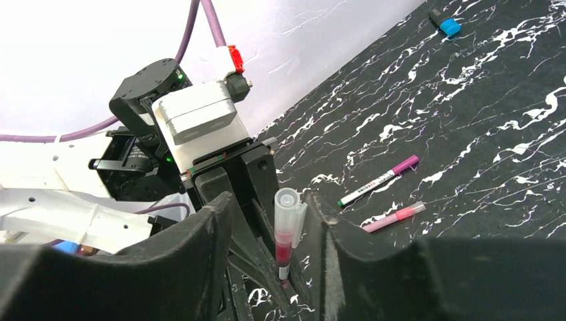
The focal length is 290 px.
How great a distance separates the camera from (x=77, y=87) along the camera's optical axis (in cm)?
58.1

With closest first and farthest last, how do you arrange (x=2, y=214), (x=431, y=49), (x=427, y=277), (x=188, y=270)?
(x=427, y=277), (x=188, y=270), (x=2, y=214), (x=431, y=49)

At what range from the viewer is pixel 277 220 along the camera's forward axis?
141 mm

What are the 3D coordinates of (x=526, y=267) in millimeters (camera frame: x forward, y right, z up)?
(32, 27, -12)

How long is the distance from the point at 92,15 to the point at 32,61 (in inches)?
5.67

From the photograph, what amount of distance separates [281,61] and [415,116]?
339 mm

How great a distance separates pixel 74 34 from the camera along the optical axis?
0.531 meters

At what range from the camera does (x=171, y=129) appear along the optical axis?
0.554 feet

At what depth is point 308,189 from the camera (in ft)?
1.752

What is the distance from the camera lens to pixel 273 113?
733 mm

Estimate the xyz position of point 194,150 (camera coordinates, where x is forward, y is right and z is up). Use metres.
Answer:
(0.211, -0.065, 0.010)

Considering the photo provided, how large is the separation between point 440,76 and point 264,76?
37.6 cm

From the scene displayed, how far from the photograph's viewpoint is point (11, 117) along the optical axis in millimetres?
574

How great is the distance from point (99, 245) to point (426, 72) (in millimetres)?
624

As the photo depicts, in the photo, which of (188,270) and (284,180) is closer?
(188,270)

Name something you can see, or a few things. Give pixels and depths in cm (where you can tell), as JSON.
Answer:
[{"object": "clear cap", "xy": [287, 208]}, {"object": "pink pen", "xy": [394, 216], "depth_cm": 40.9}]

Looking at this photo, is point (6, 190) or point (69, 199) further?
point (69, 199)

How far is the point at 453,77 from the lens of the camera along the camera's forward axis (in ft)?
1.648
